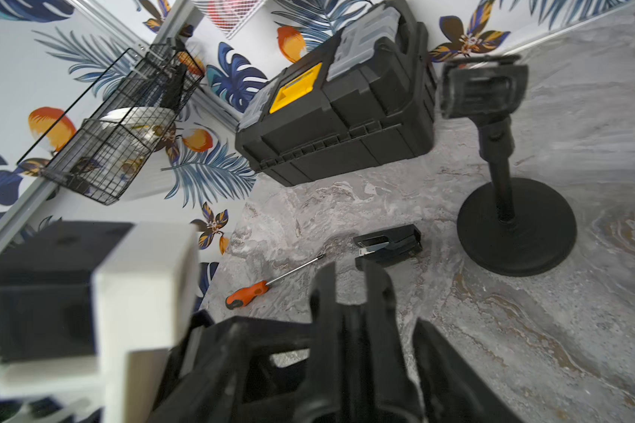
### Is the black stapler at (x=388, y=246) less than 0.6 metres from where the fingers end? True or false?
true

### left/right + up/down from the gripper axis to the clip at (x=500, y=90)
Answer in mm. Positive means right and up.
(107, 71)

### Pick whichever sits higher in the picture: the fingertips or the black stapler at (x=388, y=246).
the black stapler at (x=388, y=246)

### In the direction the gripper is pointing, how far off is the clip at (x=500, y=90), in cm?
11.3

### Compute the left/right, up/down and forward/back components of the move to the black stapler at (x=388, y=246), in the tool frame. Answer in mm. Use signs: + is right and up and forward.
(77, -140, 234)

